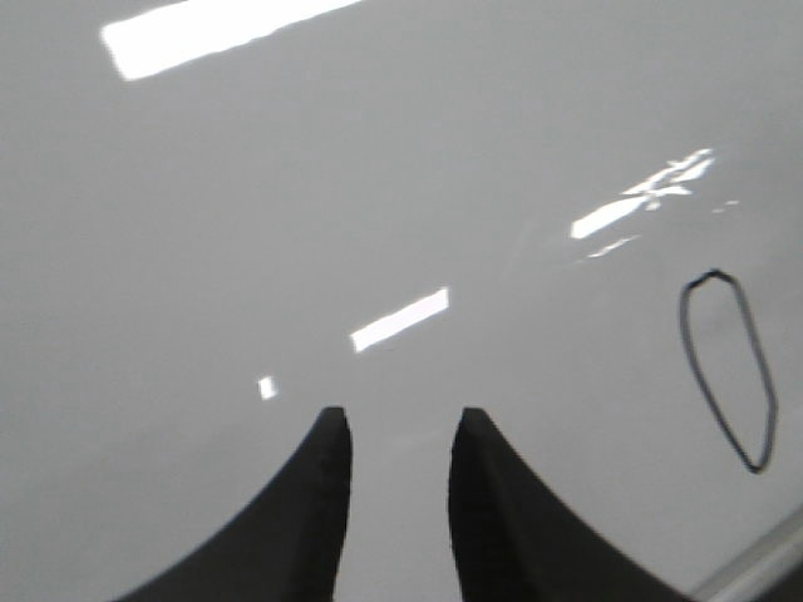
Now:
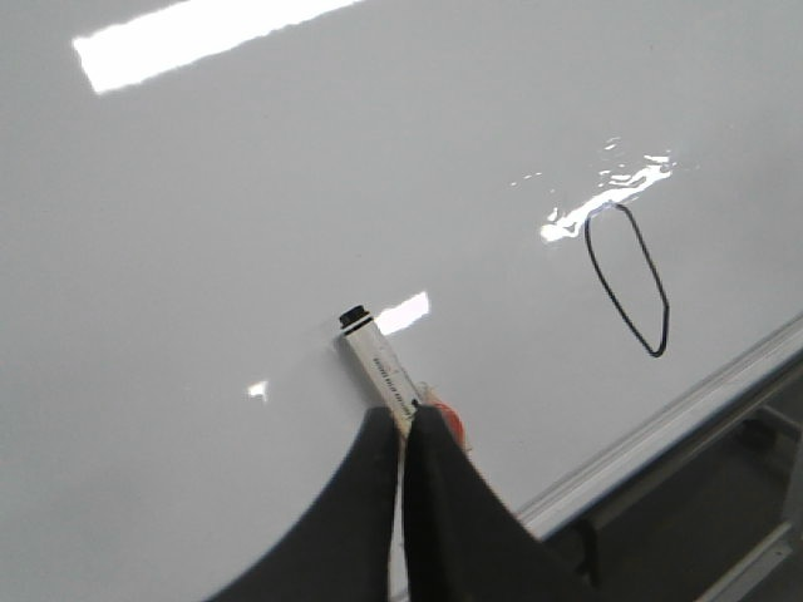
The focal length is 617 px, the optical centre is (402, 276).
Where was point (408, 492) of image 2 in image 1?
on the gripper
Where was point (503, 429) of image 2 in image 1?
hidden
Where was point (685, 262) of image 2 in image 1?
[798, 350]
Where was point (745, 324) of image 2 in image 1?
out of view
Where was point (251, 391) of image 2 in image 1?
hidden
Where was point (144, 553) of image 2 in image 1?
out of view
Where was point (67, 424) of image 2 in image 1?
out of view
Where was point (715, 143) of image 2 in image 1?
out of view
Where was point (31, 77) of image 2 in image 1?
out of view
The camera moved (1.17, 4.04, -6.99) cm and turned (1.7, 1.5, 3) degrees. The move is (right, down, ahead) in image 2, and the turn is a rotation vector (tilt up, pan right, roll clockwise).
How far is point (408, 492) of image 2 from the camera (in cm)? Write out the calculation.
In image 1: it moves with the camera, so can't triangulate
Estimated depth ≈ 10.5 cm
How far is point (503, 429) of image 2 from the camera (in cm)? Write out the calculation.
In image 1: hidden, so can't triangulate
Estimated depth ≈ 30.8 cm
